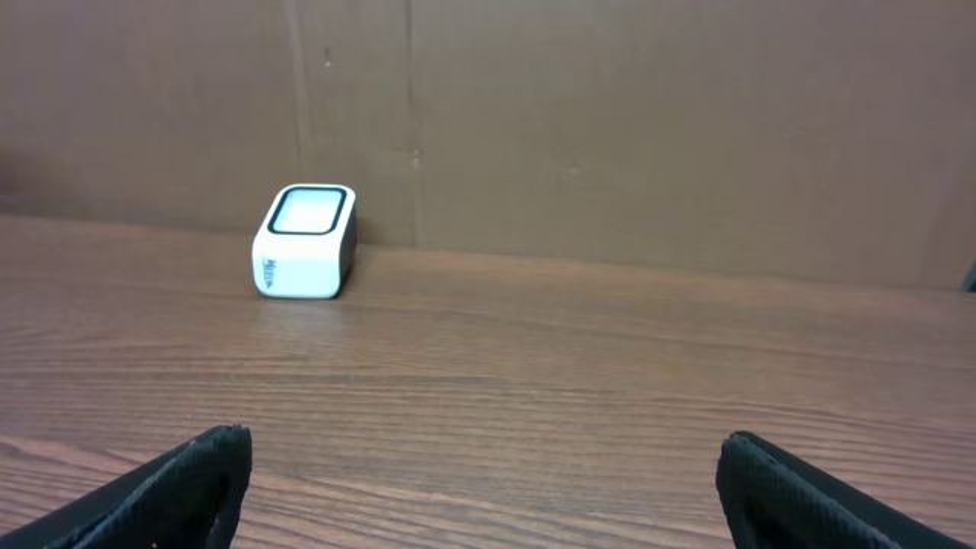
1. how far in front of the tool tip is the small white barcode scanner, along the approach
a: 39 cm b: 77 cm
a: 39 cm
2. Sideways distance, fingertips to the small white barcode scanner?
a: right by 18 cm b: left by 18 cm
b: left by 18 cm
